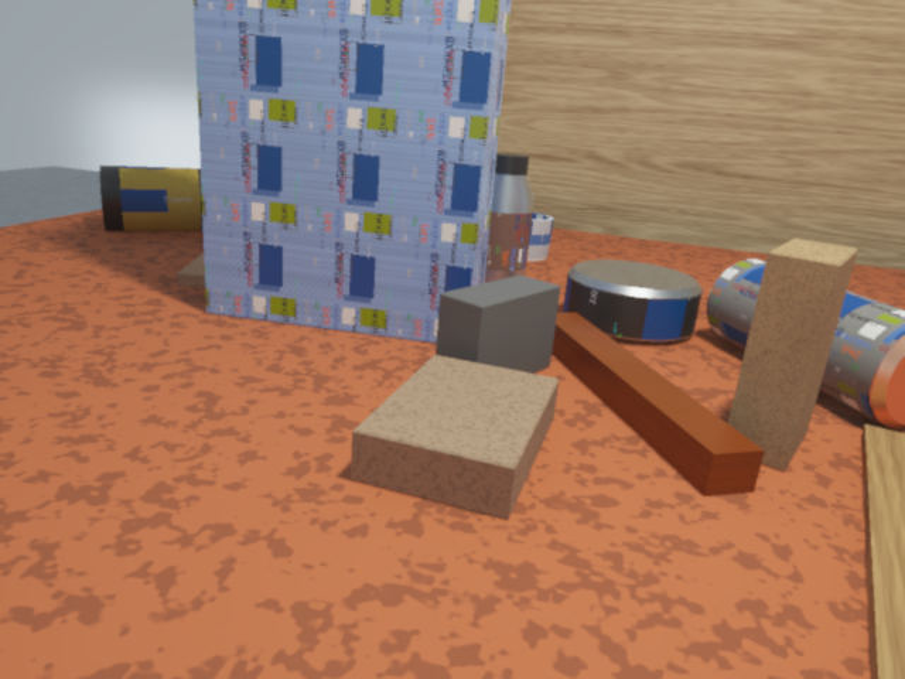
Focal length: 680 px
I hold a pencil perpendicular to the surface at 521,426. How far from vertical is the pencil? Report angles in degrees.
0°

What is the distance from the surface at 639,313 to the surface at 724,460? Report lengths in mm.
166 millimetres

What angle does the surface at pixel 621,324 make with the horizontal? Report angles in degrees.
90°

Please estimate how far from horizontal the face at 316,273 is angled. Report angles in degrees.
90°

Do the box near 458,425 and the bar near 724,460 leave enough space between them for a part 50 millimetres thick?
no

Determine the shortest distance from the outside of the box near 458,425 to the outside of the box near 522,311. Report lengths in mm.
5 millimetres

